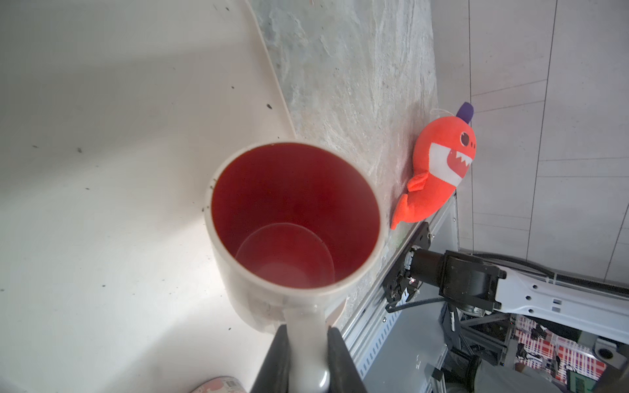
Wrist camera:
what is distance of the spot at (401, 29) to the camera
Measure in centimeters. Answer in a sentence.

The spot at (401, 29) sits 37 centimeters from the camera.

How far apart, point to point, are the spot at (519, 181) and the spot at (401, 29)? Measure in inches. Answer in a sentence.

The direct distance between the spot at (519, 181) and the spot at (401, 29) works out to 18 inches.

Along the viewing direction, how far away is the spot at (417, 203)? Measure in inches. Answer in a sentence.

The estimated depth of the spot at (417, 203) from the camera is 16 inches.

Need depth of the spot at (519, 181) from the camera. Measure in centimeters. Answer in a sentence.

Seen from the camera, the spot at (519, 181) lies at a depth of 54 centimeters.

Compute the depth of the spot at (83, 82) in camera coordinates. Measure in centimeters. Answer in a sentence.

The spot at (83, 82) sits 14 centimeters from the camera.

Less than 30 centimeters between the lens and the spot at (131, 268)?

Yes

